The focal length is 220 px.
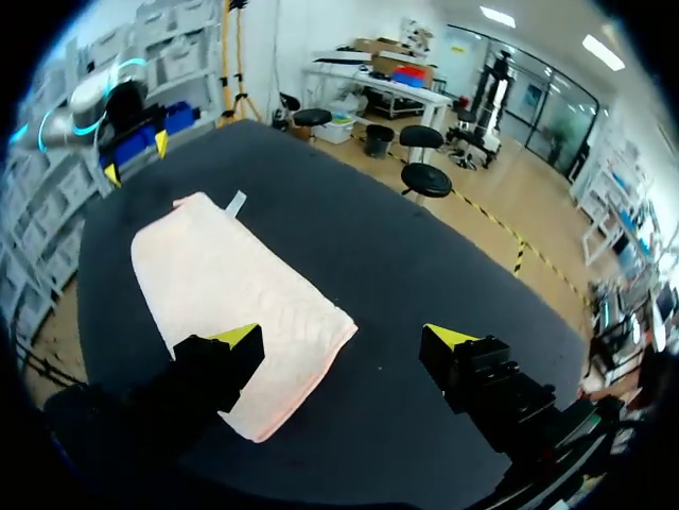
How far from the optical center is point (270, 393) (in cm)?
19.4

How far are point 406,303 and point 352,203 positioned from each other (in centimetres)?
20.3

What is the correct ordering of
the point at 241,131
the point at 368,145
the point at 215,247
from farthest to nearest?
the point at 368,145, the point at 241,131, the point at 215,247

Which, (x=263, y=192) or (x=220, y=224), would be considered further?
(x=263, y=192)

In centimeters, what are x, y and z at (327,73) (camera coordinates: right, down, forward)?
(-15.4, -157.9, 151.6)

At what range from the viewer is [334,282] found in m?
0.293

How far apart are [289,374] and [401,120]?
3119 millimetres

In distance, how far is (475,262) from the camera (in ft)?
1.057

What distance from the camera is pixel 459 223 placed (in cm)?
149.5

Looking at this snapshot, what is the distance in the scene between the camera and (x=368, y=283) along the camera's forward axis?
29.4 centimetres

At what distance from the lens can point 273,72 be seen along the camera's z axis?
164.0 cm

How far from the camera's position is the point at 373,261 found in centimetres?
31.6

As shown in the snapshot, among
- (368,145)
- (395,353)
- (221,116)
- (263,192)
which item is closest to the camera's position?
(395,353)

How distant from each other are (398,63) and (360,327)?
257.4 centimetres

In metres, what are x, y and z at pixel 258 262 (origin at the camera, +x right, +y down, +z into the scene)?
(-0.122, 0.015, 0.300)

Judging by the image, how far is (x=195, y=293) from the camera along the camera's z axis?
25.7cm

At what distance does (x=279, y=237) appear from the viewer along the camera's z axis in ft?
1.103

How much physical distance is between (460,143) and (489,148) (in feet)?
1.266

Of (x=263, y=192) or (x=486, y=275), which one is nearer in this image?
(x=486, y=275)

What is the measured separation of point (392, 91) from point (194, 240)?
167.2 centimetres

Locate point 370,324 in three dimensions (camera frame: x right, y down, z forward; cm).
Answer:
(3.1, 8.7, 25.7)

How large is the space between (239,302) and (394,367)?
0.674 feet

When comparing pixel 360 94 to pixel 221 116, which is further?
pixel 360 94
